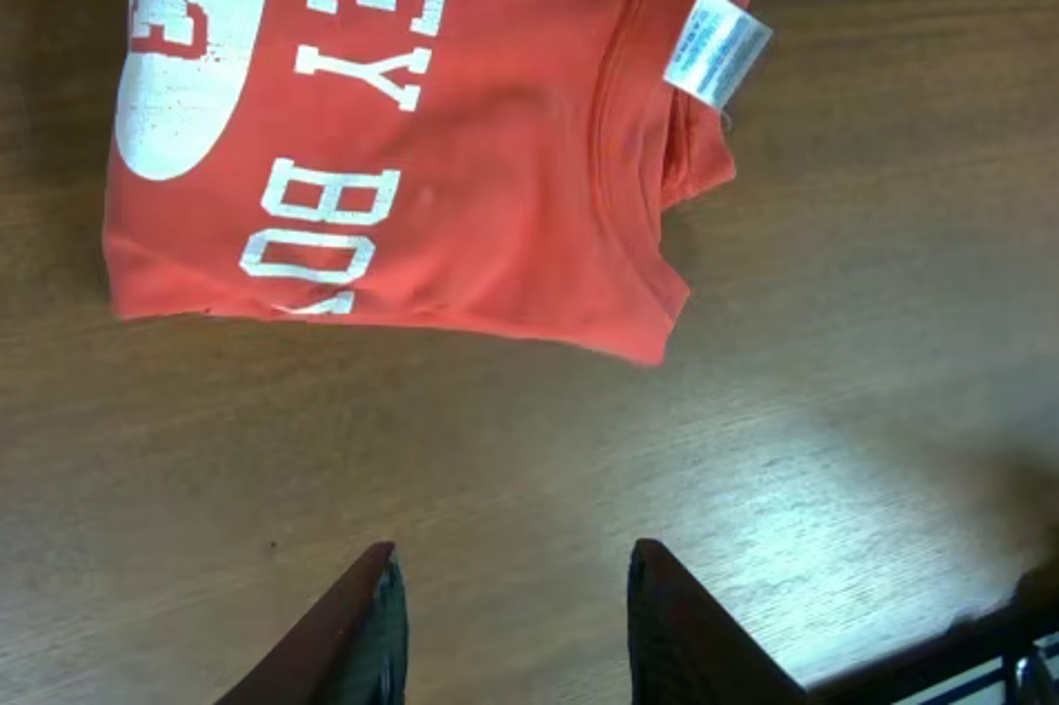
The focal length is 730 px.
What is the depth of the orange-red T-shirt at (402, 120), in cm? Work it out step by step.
Actual size ≈ 21.8 cm
Endpoints: (118, 96), (723, 148)
Size in the image = sqrt((723 - 118)^2 + (148 - 96)^2) = 607 px
Distance = focal length * actual size / size in the image = 730 * 21.8 / 607 = 26.2 cm
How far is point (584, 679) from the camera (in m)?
0.330
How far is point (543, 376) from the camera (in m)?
0.317
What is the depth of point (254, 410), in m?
0.285
